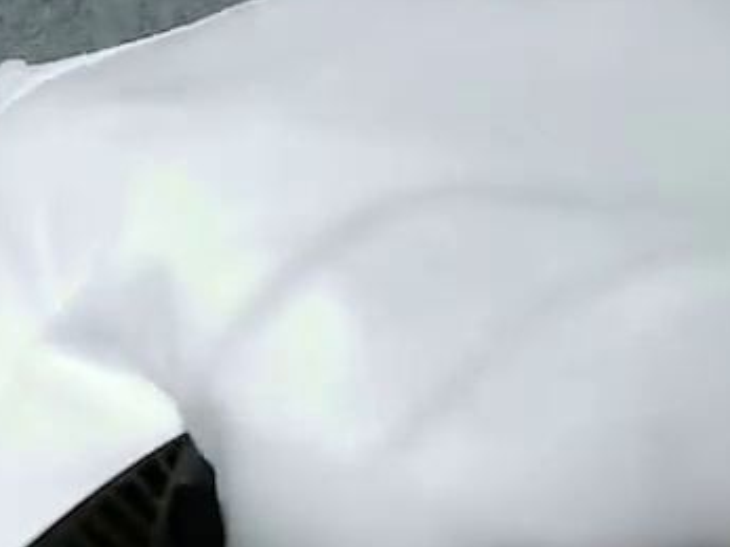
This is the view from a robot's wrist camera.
The camera is separated from point (70, 43) by 30 cm.
The camera is separated from point (142, 487) by 11 cm.
The camera is separated from point (146, 545) by 10 cm.
The camera is separated from point (68, 13) by 30 cm.
